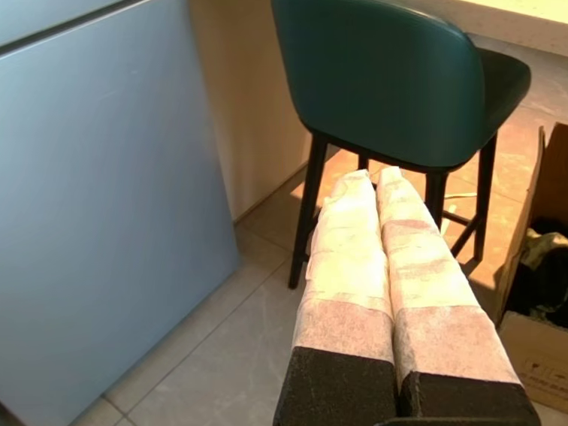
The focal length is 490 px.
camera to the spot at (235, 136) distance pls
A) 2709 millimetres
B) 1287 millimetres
B
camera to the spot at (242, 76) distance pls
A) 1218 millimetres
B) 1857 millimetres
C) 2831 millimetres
A
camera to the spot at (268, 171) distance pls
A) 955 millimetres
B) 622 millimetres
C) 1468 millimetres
C
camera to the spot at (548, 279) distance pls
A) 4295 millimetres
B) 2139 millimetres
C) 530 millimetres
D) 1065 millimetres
D
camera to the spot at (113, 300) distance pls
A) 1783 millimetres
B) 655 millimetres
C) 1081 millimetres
C
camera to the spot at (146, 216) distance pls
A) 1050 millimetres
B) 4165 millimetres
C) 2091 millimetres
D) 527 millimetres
A
